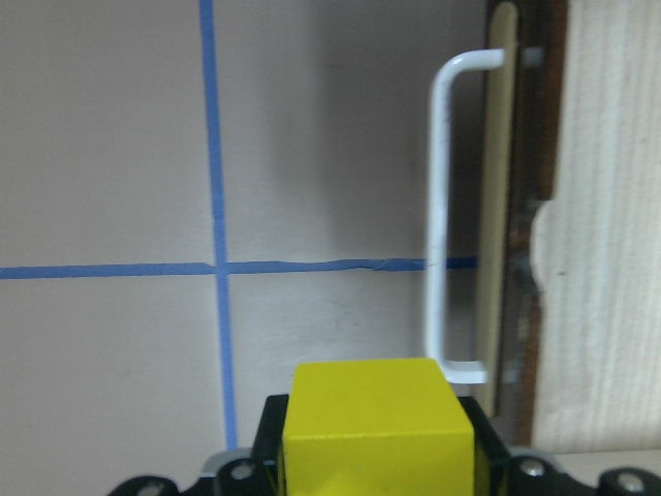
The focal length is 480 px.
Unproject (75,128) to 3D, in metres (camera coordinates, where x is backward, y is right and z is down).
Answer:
(-0.367, -0.197, -0.093)

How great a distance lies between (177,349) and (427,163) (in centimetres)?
26.0

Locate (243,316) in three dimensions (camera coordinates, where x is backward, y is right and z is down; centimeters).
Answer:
(-40.5, -7.6, 5.6)

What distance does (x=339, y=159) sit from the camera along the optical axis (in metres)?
0.38

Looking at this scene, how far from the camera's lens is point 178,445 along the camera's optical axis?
0.43 meters

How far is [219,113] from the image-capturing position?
369 mm

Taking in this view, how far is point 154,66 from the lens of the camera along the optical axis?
0.36 m

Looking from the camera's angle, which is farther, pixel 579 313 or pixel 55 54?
pixel 55 54

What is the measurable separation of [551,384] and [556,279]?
0.213ft

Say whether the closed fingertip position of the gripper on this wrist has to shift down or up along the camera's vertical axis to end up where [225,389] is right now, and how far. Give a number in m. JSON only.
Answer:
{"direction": "down", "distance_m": 0.064}

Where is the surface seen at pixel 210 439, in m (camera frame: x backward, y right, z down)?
(-0.428, -0.110, 0.170)

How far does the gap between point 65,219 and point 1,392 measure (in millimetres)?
167

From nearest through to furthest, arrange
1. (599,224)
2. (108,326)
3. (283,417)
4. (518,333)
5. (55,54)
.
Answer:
1. (283,417)
2. (518,333)
3. (599,224)
4. (55,54)
5. (108,326)

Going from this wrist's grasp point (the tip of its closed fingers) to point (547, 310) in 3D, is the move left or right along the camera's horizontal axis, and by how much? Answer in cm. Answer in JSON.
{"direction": "right", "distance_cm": 11.0}

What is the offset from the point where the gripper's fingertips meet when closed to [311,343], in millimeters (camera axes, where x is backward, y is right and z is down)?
(-252, -31, 23)

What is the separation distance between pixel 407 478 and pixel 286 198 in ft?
0.94

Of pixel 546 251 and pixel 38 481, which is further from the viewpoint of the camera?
pixel 38 481

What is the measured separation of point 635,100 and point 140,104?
327 mm

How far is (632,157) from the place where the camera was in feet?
0.84

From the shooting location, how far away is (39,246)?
1.263ft

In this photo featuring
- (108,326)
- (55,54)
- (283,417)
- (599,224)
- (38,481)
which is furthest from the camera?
(38,481)

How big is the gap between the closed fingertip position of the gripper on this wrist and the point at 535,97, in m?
0.15

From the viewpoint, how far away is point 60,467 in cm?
42.9

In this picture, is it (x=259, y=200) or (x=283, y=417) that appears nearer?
(x=283, y=417)

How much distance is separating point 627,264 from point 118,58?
1.213 ft

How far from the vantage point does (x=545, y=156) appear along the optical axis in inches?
8.30

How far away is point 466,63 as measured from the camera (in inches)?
8.76
